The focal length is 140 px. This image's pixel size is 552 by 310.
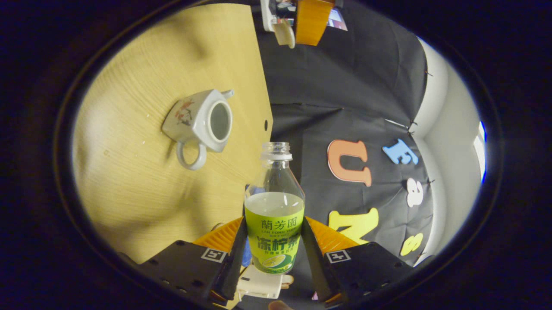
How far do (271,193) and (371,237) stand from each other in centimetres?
76.2

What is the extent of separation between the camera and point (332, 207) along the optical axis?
1.941 ft

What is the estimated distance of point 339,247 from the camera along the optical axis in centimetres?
7.6

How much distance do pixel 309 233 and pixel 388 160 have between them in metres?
1.03

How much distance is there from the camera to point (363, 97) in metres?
0.81

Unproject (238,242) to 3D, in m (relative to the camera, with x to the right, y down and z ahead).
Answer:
(-0.032, 0.078, 0.090)

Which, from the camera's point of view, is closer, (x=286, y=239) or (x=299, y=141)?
(x=286, y=239)

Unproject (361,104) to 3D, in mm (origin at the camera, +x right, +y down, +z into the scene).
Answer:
(675, -490, 873)

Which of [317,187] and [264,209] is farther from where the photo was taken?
[317,187]

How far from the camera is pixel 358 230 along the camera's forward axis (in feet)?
1.70

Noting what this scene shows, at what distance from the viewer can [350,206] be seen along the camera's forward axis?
1.949ft

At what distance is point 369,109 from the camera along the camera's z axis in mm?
905

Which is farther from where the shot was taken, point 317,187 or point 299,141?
point 299,141

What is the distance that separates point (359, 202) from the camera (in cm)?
60.7

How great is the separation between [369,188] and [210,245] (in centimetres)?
83.0

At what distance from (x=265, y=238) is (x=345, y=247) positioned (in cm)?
7.6

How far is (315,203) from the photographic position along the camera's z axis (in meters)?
0.60
